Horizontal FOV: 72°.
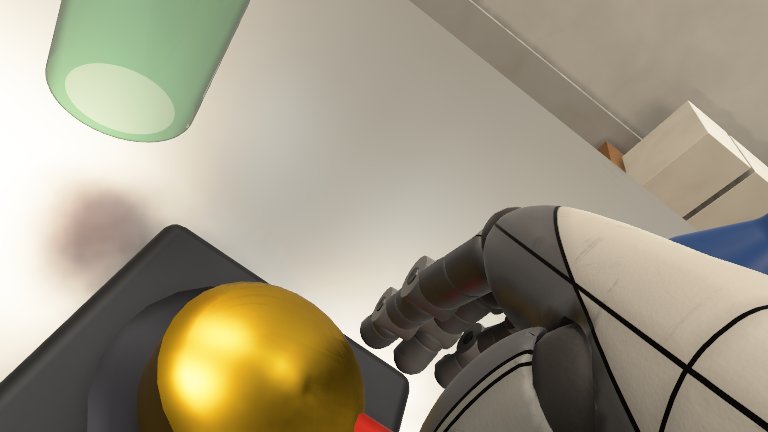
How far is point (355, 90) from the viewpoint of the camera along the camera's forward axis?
461mm

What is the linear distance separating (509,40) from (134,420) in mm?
3579

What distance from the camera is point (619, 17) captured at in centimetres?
325.9

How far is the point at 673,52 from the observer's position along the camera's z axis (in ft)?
10.79

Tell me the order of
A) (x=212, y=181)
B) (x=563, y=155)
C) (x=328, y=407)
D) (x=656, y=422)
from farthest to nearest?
(x=563, y=155), (x=212, y=181), (x=328, y=407), (x=656, y=422)

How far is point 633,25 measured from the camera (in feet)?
10.71

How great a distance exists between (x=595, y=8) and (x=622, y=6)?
153 millimetres

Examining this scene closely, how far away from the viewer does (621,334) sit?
0.240ft

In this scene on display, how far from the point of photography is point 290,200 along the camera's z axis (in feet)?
1.05

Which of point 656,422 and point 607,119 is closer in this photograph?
point 656,422

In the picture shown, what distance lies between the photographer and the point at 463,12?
3.40 m

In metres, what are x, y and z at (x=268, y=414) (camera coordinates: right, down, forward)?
(-0.036, 0.062, 0.167)

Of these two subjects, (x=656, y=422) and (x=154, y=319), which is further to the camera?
(x=154, y=319)

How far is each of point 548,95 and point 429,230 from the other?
3438mm

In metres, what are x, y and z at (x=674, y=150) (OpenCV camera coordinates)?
(1.617, -0.365, 2.970)

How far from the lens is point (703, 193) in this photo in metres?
2.98

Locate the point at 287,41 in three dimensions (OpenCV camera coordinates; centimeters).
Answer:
(-8.1, -14.7, 44.9)

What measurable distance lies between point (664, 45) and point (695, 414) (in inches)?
149.34

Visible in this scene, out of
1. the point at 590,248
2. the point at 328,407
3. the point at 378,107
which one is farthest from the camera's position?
the point at 378,107

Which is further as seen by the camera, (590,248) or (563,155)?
(563,155)

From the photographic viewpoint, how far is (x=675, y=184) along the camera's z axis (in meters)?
2.99

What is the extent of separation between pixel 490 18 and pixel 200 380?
3553mm

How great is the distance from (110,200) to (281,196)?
96 mm
